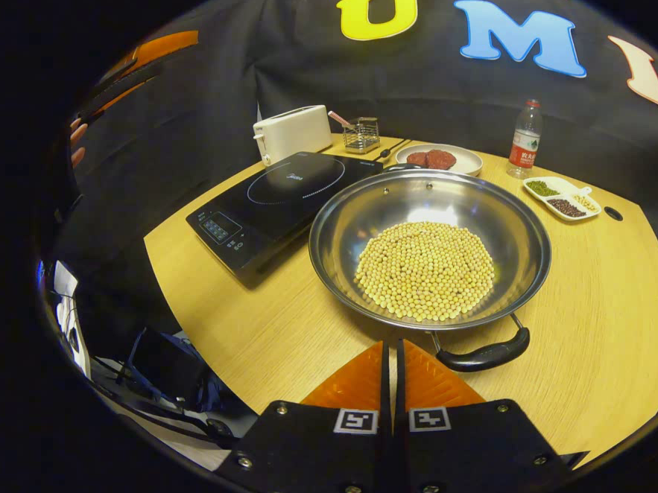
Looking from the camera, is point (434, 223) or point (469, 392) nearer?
point (469, 392)

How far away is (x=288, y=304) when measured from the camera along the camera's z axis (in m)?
0.282

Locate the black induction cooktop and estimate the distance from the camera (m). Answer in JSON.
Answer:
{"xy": [275, 196], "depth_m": 0.393}

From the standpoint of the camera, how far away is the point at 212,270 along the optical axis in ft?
1.173

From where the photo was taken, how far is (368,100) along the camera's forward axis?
2.179ft

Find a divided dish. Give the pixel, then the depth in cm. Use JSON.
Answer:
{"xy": [562, 196], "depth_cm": 30.0}

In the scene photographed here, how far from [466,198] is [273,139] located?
483 millimetres

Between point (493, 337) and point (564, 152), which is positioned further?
point (564, 152)

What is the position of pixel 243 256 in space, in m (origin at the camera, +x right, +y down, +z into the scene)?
(-0.111, 0.014, 0.292)

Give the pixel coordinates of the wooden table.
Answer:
(603,307)

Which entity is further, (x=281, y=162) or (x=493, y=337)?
(x=281, y=162)

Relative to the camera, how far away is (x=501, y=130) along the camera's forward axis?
451 mm

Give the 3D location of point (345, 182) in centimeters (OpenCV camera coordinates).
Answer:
(2.4, -12.4, 39.5)

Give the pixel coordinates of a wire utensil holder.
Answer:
(361, 134)

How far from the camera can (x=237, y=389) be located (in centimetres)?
20.5

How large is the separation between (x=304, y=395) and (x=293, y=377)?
0.99 inches

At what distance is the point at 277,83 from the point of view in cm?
78.3

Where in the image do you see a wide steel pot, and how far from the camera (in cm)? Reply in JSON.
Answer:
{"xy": [431, 196], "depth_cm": 31.9}

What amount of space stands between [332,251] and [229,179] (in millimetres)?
546

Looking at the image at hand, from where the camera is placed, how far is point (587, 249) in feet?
0.690

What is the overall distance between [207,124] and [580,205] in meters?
1.462

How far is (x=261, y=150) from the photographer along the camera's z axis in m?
0.581

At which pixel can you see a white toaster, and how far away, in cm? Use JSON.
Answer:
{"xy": [291, 132], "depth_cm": 56.7}
